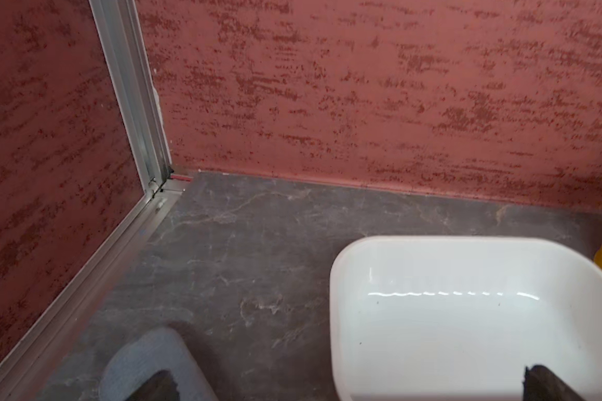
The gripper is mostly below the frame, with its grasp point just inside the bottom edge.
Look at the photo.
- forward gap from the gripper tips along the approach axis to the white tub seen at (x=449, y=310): 19.2 cm
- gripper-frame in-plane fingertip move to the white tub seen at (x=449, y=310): Right 9.7 cm, then down 16.9 cm
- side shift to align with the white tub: Right 9.7 cm
